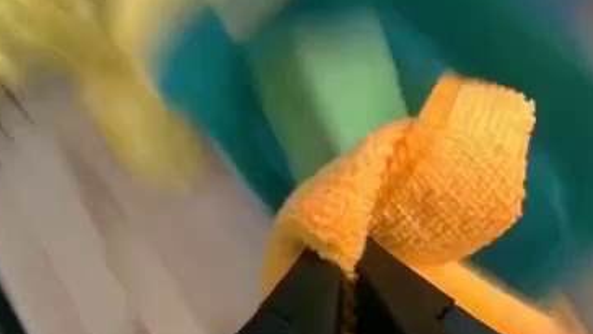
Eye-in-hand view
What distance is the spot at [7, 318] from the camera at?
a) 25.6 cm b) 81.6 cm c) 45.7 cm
c)
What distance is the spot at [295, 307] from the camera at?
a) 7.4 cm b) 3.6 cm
a)
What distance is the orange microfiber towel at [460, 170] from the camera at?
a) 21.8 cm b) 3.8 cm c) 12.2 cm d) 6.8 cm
c)
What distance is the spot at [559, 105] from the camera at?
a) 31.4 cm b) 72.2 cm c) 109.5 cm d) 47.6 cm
a)
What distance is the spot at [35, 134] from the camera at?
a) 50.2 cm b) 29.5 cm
a)
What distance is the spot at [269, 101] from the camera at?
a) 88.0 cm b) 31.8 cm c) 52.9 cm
b)
